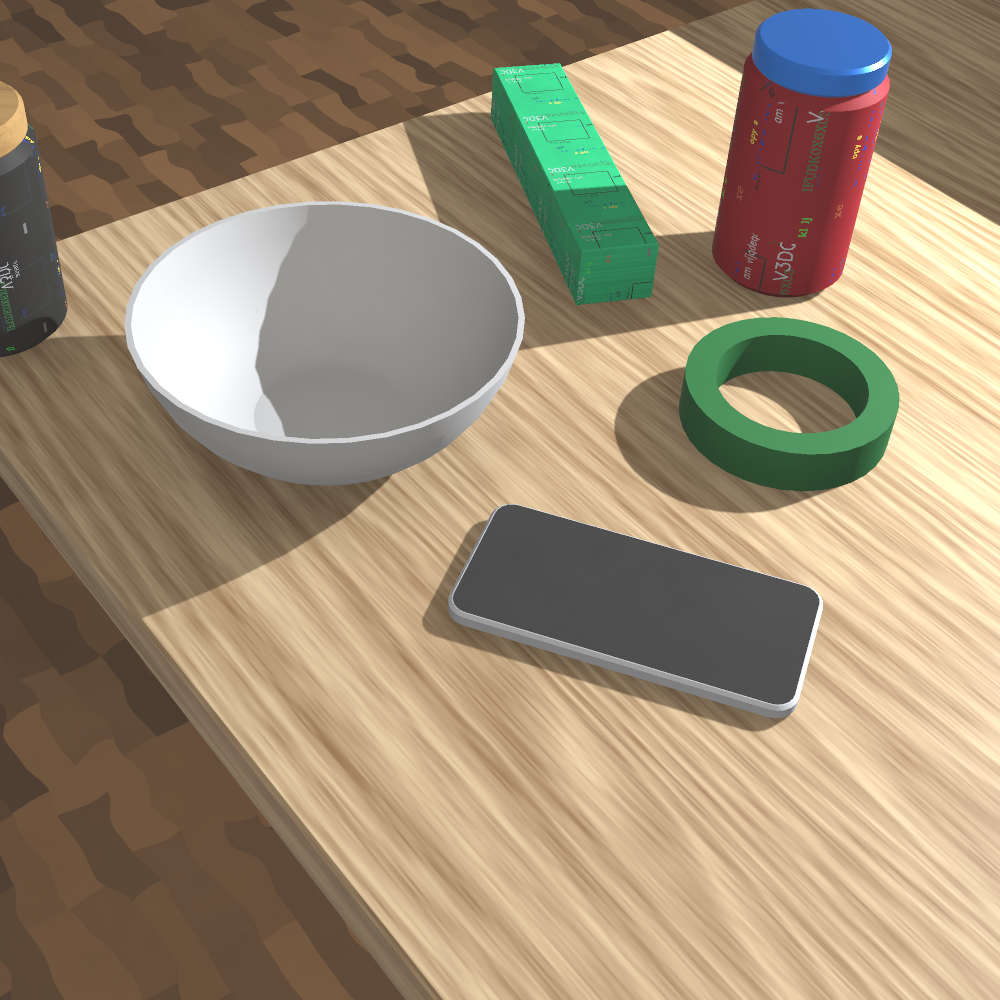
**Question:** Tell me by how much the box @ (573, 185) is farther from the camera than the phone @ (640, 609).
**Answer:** About 18.9 centimeters.

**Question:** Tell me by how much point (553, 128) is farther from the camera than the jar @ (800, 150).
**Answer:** About 11.9 centimeters.

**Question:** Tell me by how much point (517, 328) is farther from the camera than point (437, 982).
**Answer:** About 16.3 centimeters.

